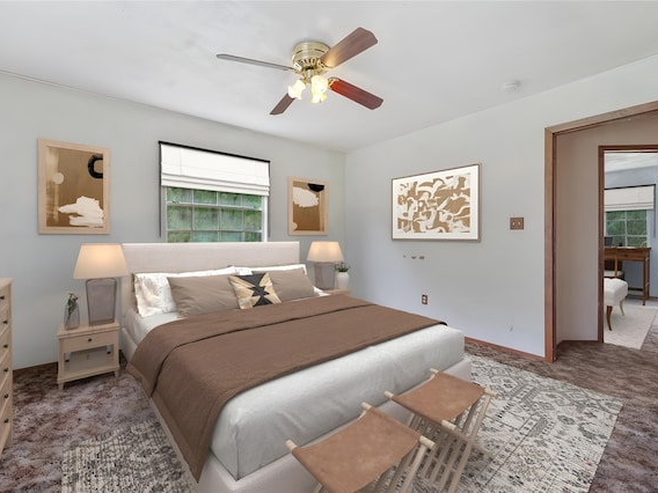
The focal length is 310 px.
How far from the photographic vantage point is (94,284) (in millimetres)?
2704

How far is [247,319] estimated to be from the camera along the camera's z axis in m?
2.34

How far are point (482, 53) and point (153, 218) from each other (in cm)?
345

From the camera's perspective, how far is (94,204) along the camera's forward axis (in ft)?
9.70

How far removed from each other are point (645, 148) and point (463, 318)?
283cm

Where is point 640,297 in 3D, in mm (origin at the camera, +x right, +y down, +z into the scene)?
(5956, 988, 6110)

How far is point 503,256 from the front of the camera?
11.2 ft

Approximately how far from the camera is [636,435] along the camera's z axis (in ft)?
6.58

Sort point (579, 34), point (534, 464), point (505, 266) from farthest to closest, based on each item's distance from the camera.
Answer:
point (505, 266) > point (579, 34) > point (534, 464)

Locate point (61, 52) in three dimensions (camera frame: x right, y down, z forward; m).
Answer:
(-2.04, -1.48, 2.29)

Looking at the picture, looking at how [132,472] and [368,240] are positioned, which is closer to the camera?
[132,472]

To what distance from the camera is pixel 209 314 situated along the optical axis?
2.57 meters

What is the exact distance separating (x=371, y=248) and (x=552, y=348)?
8.19ft

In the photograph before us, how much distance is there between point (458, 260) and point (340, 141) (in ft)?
7.75

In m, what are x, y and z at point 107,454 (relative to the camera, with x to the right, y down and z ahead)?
(-1.28, 1.20, 1.74)

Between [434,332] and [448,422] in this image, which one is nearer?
[448,422]

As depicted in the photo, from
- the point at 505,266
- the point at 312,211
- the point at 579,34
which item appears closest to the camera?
the point at 579,34

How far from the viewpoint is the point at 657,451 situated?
186 centimetres

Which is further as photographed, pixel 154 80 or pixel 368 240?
pixel 368 240

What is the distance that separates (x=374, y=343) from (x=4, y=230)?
127 inches

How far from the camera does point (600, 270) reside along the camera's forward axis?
149 inches

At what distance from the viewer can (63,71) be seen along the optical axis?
254 cm

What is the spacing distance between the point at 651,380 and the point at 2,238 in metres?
5.73
